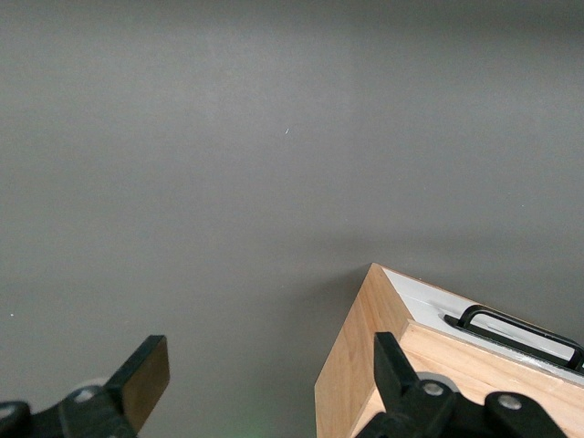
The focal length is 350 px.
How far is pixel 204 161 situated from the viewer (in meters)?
0.563

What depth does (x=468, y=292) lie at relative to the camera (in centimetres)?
60.0

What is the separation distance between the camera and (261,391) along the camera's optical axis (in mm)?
652

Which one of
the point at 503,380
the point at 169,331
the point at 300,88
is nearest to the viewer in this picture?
the point at 503,380

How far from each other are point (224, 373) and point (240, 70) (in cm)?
52.1

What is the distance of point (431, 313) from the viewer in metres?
0.445

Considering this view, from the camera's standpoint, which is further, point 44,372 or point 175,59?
point 44,372

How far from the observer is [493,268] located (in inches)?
23.22

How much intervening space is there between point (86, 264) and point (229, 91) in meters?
0.381

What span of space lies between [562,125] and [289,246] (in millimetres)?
464

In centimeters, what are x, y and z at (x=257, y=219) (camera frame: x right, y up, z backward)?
(-6.1, 0.6, -58.1)

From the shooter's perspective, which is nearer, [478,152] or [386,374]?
[386,374]

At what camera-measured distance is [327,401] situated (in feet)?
1.783

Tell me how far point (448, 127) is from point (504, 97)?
9.2cm

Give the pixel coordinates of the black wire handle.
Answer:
[515,330]

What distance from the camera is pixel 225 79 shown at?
536 millimetres

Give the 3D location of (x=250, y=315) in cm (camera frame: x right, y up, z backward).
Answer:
(-7.8, -16.2, -61.9)

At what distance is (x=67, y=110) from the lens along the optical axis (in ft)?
1.803
